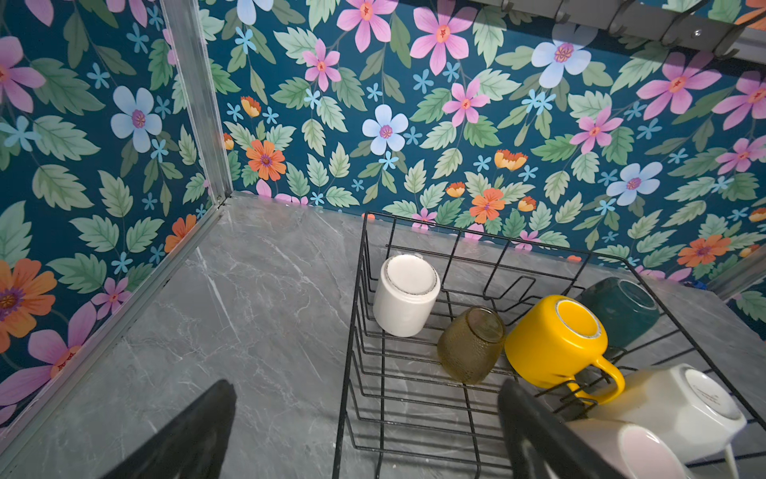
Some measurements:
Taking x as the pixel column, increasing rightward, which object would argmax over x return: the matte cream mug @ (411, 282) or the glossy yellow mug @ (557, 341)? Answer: the glossy yellow mug
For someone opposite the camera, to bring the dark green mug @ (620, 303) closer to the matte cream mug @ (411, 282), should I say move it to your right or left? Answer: right
